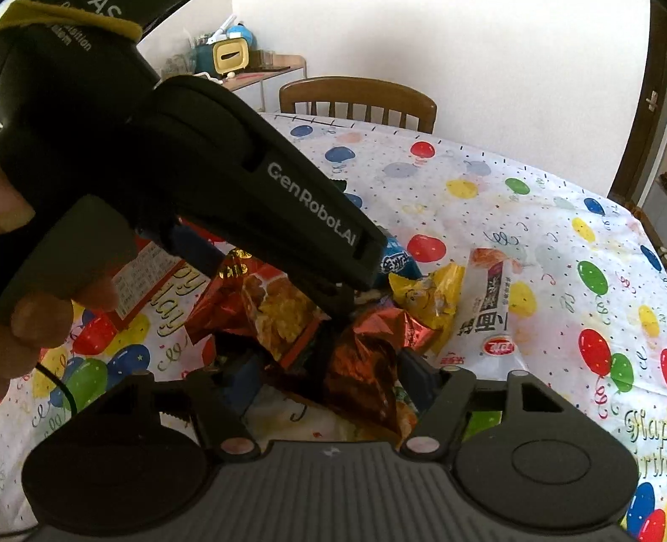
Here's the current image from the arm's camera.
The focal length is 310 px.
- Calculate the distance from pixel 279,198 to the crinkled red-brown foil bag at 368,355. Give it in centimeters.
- Straight line: 8.0 centimeters.
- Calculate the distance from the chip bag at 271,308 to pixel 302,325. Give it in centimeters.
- Straight line: 1.7 centimeters.
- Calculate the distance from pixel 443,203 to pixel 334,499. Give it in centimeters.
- Straight line: 33.7 centimeters.
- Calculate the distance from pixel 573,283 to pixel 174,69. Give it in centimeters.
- Straight line: 111.2 centimeters.
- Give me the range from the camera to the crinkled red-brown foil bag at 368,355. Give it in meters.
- Roughly 0.123 meters from the viewpoint.
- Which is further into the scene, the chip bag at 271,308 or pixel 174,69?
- It would be pixel 174,69.
